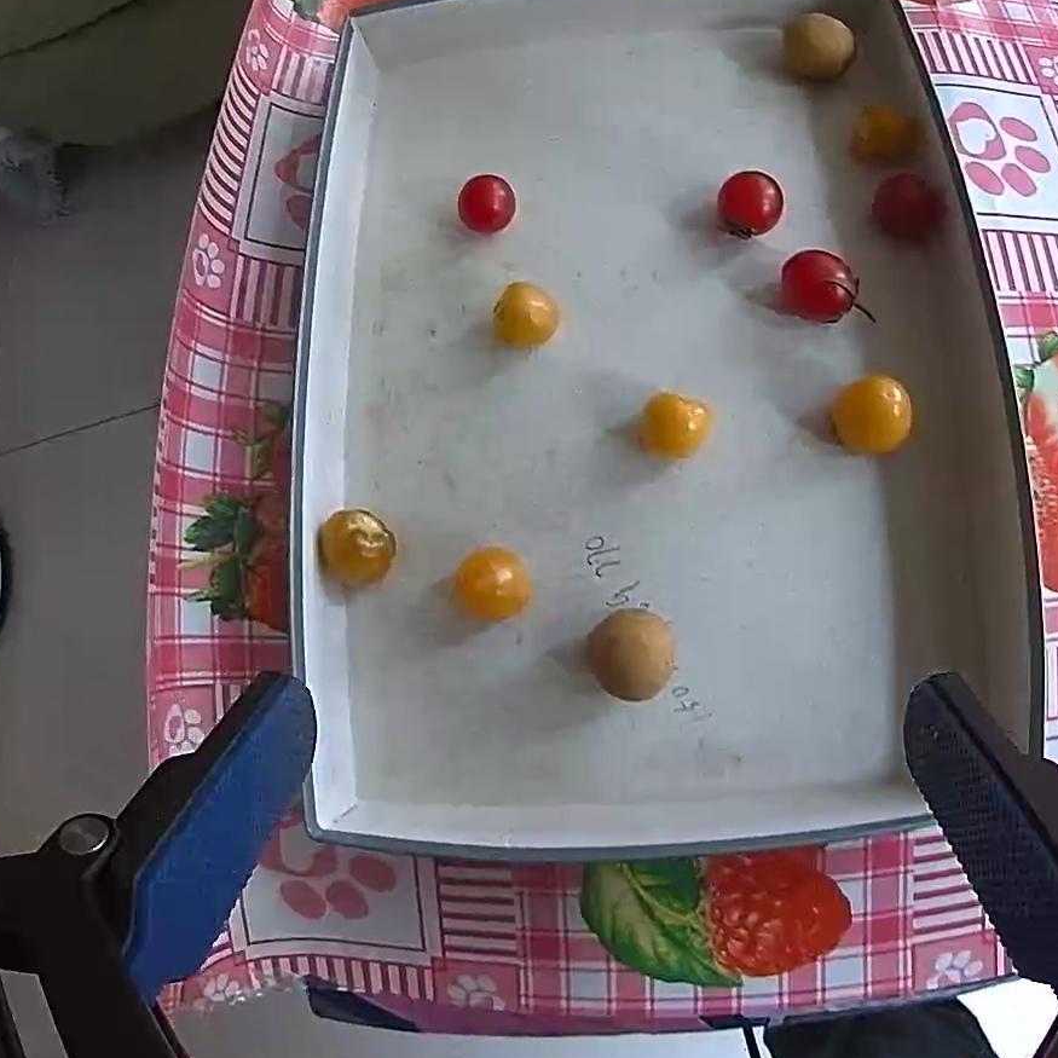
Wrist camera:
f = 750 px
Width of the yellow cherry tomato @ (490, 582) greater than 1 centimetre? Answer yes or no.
Yes.
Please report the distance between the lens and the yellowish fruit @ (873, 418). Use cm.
Around 20.8 centimetres.
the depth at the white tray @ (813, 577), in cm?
Around 21.9 centimetres.
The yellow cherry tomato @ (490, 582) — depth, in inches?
Around 8.3 inches.
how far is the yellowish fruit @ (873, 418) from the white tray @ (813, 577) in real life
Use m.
Around 0.051 metres.
